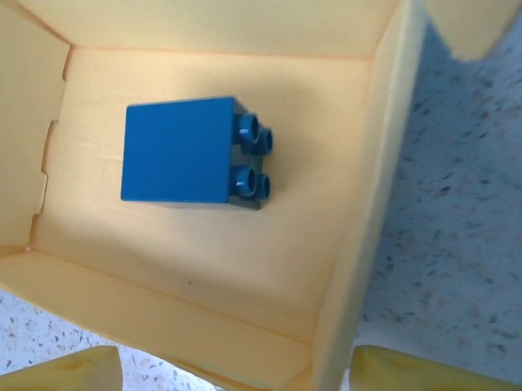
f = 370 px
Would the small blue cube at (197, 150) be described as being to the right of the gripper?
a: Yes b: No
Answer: b
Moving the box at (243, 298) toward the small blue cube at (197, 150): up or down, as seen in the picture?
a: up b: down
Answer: a
